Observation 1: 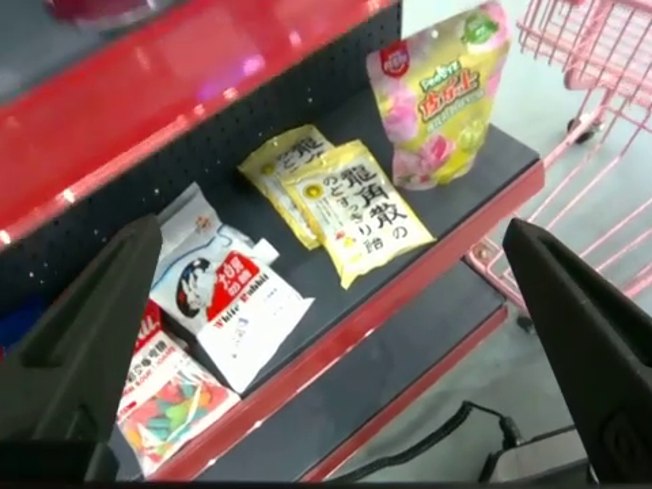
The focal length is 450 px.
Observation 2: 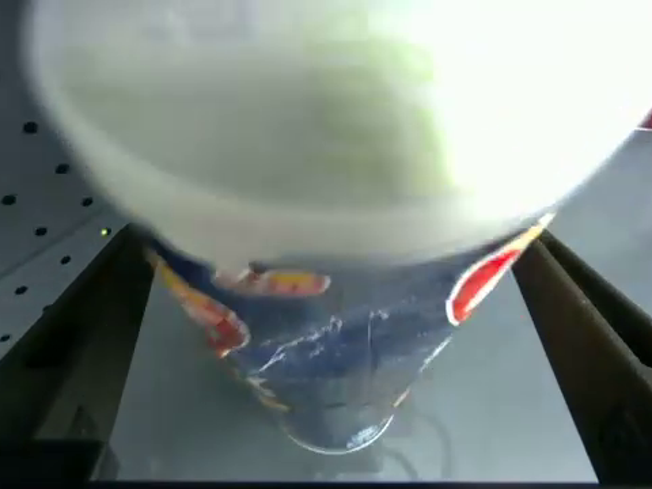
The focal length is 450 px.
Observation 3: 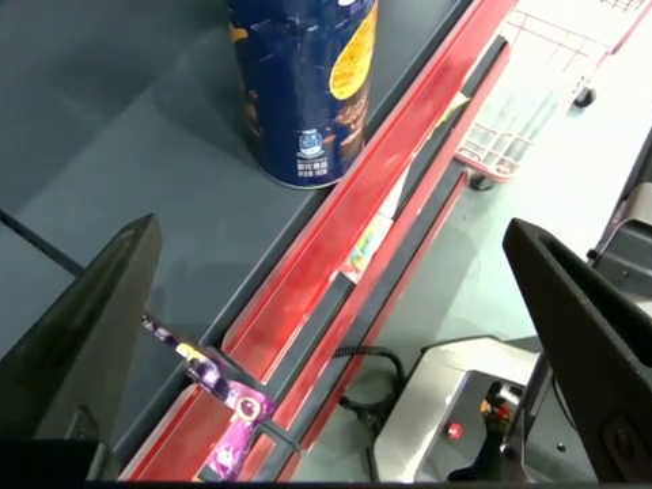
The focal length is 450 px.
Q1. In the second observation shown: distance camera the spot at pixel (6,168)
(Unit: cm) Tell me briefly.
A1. About 18.5 cm.

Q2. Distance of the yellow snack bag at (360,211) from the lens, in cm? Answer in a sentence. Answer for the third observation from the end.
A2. The yellow snack bag at (360,211) sits about 58.6 cm away.

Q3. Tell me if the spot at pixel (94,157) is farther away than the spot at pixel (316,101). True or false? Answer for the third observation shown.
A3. True

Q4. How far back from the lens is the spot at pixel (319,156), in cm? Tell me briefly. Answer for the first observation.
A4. About 64.1 cm from the camera.

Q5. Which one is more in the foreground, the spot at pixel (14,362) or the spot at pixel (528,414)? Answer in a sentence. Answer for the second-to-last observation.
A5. The spot at pixel (14,362) is in front.

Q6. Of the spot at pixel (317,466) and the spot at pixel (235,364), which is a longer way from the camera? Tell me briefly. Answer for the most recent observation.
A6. Looks like the spot at pixel (317,466).

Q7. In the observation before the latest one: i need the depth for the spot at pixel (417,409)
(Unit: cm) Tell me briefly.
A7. 22.5 cm, roughly.

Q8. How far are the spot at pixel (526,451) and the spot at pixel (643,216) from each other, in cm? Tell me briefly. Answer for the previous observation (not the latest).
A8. Close to 17.2 cm.

